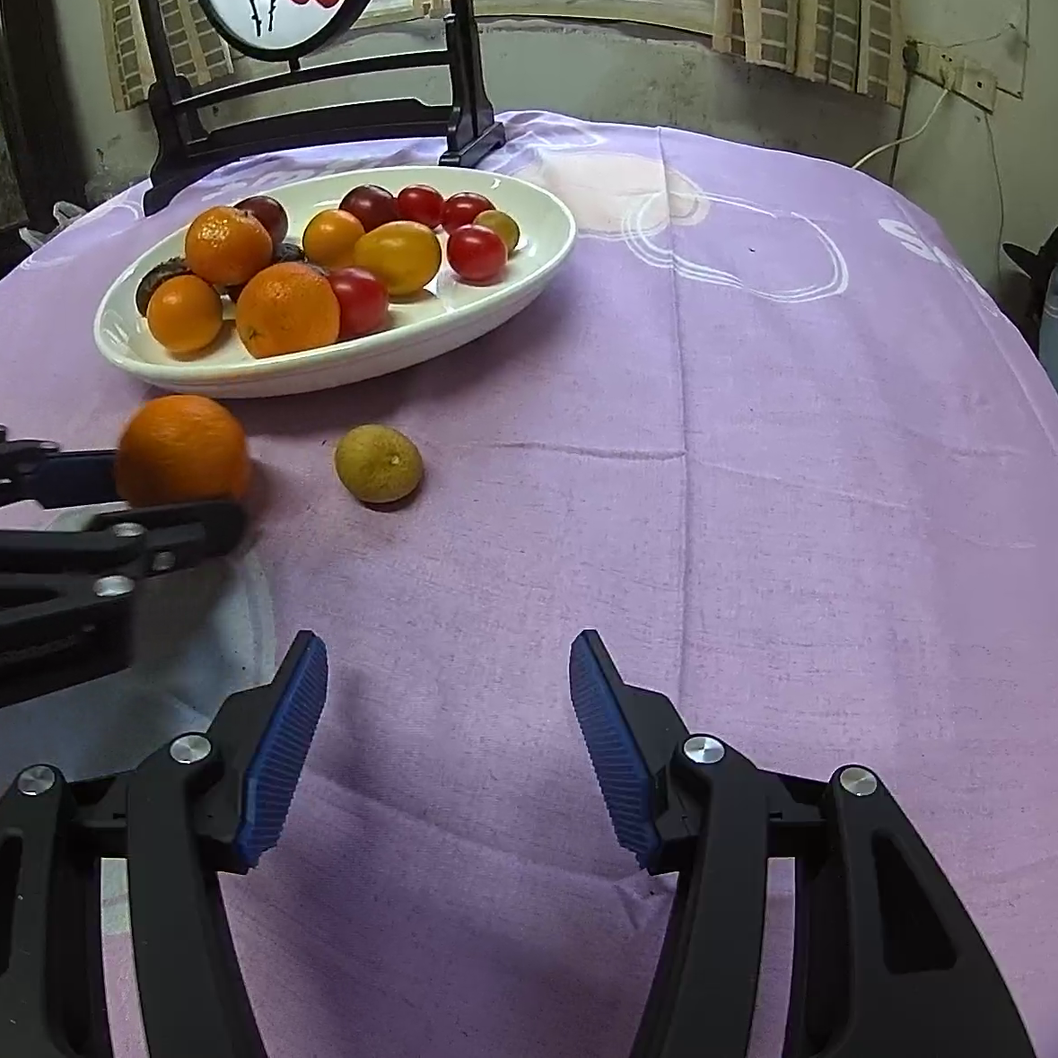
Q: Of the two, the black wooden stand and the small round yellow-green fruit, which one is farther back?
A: The black wooden stand
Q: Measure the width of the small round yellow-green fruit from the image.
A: 2.9 centimeters
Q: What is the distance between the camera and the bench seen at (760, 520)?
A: 16.0 centimeters
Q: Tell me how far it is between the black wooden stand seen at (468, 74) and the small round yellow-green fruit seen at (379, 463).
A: 39.5 centimeters
